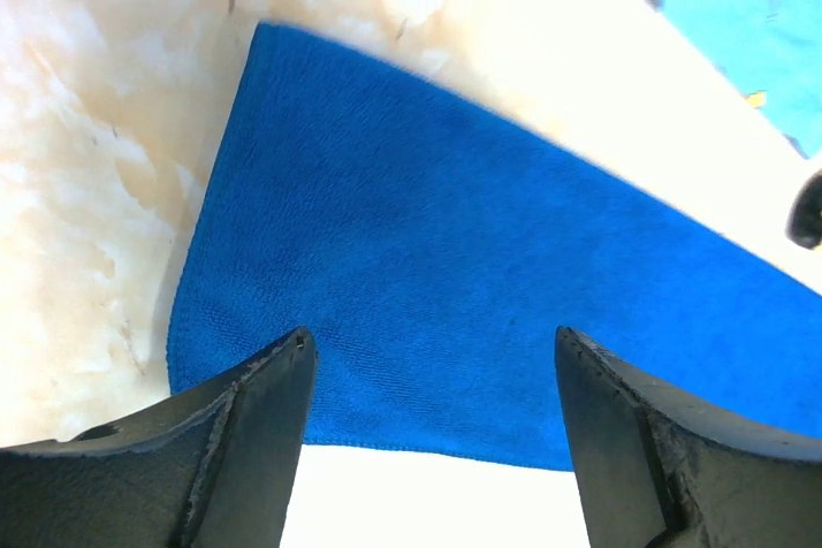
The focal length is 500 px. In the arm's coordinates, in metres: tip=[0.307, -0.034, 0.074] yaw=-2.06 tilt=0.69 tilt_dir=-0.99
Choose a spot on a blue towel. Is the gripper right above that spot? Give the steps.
Blue towel: pixel (406, 229)
Where the gripper would land: (378, 285)
Gap right in the picture ≈ 0.012 m
Gap up in the picture ≈ 0.022 m
Picture right, in the arm's axes = (cos(yaw), sin(yaw)) = (cos(-2.06), sin(-2.06)) = (-0.470, -0.883)
Picture up, in the arm's axes = (-sin(yaw), cos(yaw)) = (0.883, -0.470)
Move = gap right × picture right + gap up × picture up = 0.012 × (-0.470, -0.883) + 0.022 × (0.883, -0.470) = (0.014, -0.021) m
Target = tip + move = (0.307, -0.034) + (0.014, -0.021) = (0.321, -0.055) m
Distance to move = √(0.014² + (-0.021)²) = 0.025 m
Lined up (within 0.02 m)? 0.025 ≥ 0.02, so no
